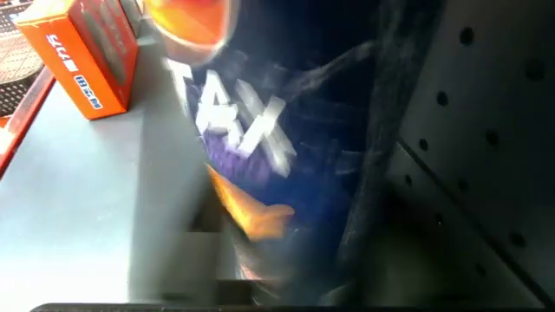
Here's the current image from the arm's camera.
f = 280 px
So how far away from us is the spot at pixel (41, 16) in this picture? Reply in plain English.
I'd say 23.2 centimetres.
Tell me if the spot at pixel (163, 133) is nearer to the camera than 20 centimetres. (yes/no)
No.
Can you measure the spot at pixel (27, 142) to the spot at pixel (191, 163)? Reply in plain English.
I'd say 19.9 centimetres.
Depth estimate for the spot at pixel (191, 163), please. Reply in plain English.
Close to 25.8 centimetres.
